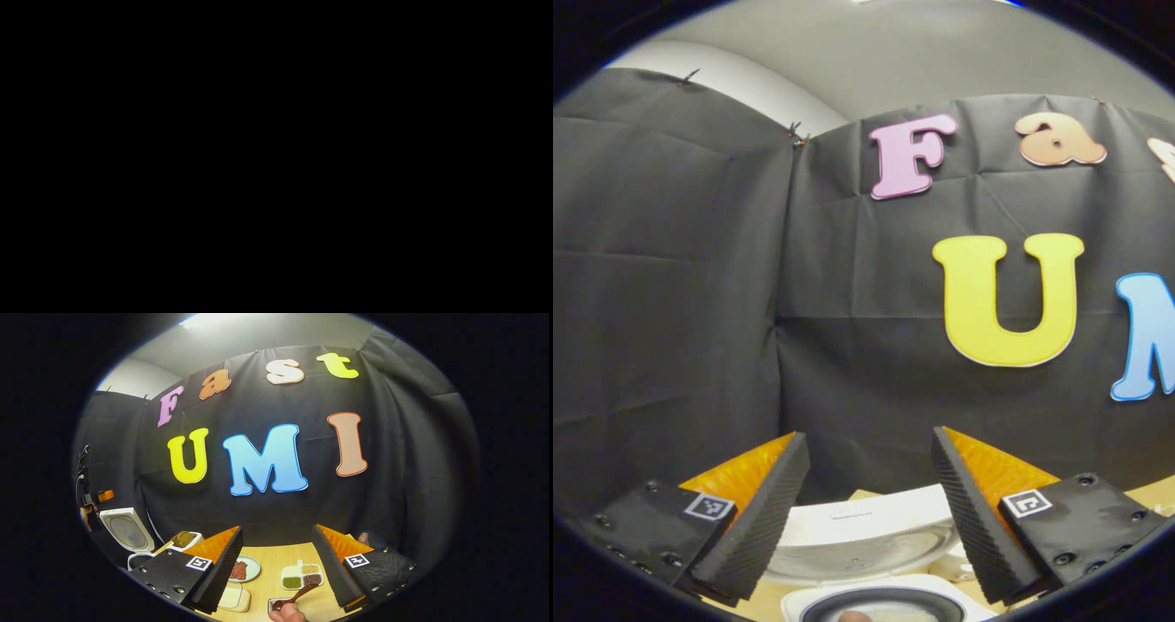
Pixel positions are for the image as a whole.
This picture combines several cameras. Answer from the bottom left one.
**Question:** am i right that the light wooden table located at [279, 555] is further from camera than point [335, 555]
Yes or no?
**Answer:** Yes.

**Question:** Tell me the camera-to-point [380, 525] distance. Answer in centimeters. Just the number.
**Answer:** 48.9

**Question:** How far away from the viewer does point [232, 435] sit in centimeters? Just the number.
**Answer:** 56.9

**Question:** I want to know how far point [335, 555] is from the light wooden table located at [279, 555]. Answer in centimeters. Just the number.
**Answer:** 57.3

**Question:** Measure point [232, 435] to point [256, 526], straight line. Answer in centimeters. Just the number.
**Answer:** 47.7

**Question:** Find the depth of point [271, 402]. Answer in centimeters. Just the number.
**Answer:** 53.7

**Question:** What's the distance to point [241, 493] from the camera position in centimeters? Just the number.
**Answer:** 57.4

